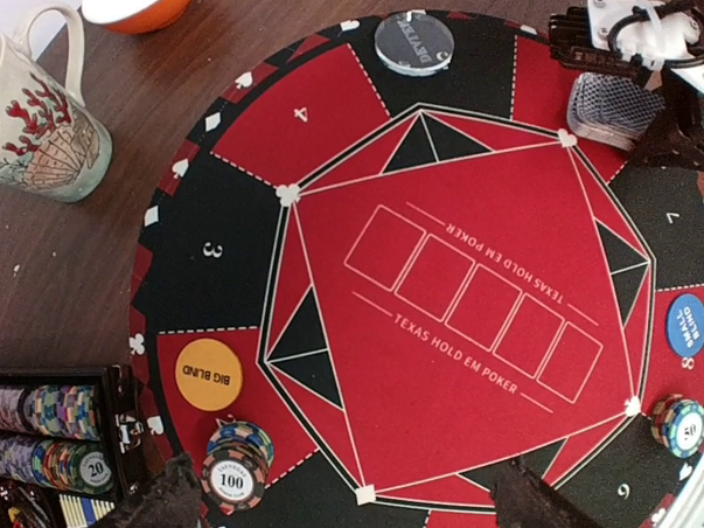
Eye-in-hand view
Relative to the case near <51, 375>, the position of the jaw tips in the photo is lower.
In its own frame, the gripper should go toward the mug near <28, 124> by 19.8 cm to the left and 10.4 cm up.
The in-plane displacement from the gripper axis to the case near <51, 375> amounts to 21.6 cm to the left and 6.8 cm down.
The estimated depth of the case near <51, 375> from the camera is 22.9 cm.
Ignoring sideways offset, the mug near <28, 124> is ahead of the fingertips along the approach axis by 13.5 cm.
